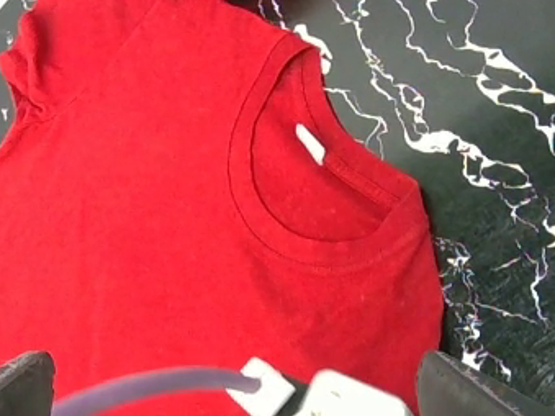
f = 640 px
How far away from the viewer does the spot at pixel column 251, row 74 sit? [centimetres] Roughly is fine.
Somewhere near 52 centimetres.
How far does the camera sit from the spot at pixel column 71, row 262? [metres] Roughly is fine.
It's 0.57 metres away.
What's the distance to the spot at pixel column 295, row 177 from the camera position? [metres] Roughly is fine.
It's 0.47 metres away.
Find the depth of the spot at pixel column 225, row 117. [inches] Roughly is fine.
Depth: 21 inches.
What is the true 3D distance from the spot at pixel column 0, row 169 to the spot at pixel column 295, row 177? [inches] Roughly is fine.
Around 14 inches.
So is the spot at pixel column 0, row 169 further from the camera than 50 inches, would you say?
No.
